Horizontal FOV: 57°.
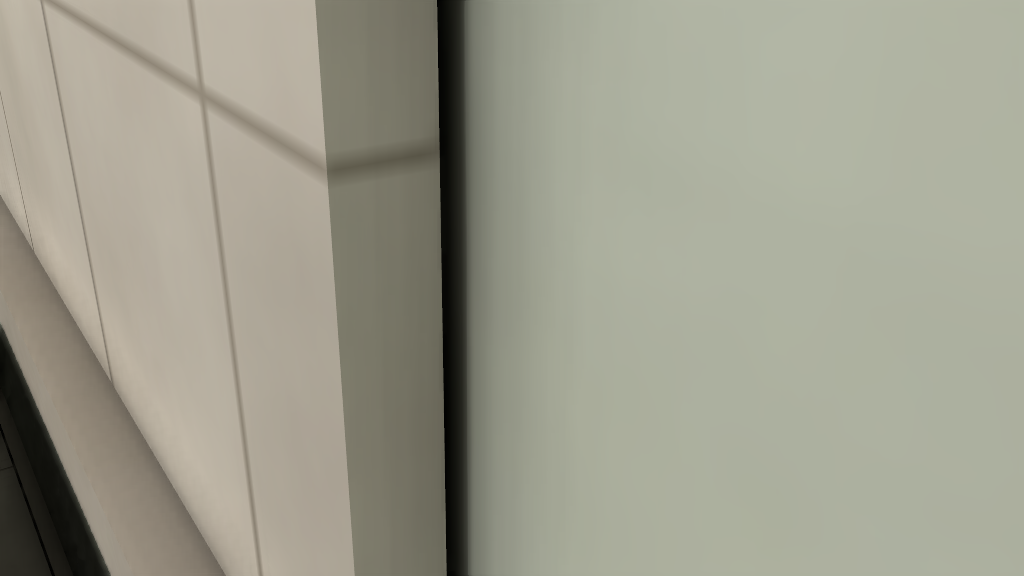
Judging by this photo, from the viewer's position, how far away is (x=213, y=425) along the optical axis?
13.05 inches

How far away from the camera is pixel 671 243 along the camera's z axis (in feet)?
0.542

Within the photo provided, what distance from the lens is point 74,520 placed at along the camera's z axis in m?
1.305

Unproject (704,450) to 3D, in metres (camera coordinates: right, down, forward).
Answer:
(0.035, 0.029, 0.170)

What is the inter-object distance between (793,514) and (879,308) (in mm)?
42

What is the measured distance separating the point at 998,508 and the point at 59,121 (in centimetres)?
44.6

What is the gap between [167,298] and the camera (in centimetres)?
34.6

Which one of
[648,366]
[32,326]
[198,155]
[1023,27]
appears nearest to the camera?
[1023,27]

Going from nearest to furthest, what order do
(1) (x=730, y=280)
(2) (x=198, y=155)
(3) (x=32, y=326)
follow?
(1) (x=730, y=280) → (2) (x=198, y=155) → (3) (x=32, y=326)

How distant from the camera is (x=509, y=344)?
0.219 meters

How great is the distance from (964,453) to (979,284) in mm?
24

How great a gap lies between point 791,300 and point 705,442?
3.6 cm

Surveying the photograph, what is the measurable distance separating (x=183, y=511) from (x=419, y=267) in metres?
0.247

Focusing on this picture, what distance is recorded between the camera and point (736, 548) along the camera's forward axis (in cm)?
16.9

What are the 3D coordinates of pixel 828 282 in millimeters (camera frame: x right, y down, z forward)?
(47, -1, 139)

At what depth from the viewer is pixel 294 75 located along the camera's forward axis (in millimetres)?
198

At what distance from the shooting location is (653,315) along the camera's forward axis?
0.174 metres

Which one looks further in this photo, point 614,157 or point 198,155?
point 198,155

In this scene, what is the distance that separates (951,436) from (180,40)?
21.9cm

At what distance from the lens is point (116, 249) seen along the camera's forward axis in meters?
0.407

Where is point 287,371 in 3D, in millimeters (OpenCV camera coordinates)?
(-59, 22, 248)

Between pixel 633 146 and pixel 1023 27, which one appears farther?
pixel 633 146

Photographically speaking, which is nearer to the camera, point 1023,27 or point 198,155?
point 1023,27
